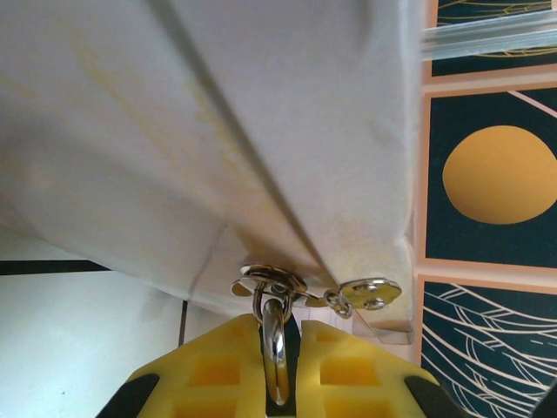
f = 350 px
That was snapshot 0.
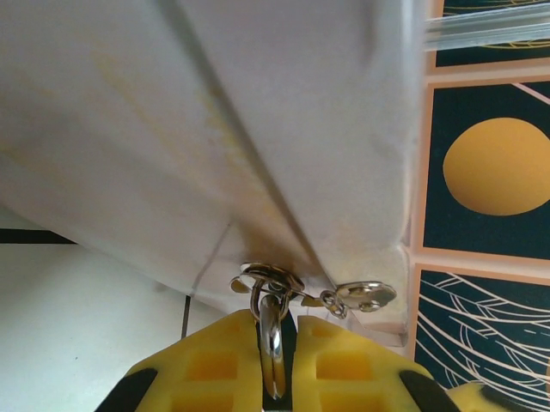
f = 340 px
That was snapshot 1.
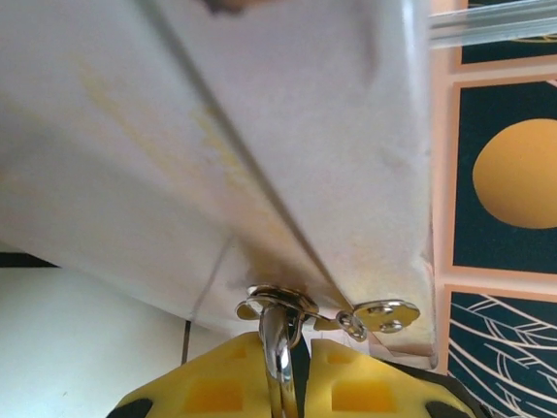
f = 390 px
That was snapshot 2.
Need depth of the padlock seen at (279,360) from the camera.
Roughly 2.7 inches.
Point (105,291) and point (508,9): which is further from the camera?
Point (508,9).
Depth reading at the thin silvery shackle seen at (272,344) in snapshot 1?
Roughly 2.7 inches.
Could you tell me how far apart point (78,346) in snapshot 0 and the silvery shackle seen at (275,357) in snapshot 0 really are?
Roughly 3.2 inches.
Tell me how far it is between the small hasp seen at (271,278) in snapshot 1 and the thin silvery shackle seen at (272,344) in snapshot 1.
Roughly 0.5 inches.
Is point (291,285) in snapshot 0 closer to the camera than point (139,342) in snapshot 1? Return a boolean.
True
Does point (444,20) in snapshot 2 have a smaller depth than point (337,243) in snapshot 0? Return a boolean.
False
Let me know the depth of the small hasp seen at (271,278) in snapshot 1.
Roughly 2.9 inches.
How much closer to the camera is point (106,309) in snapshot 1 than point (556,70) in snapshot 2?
19.0 inches.
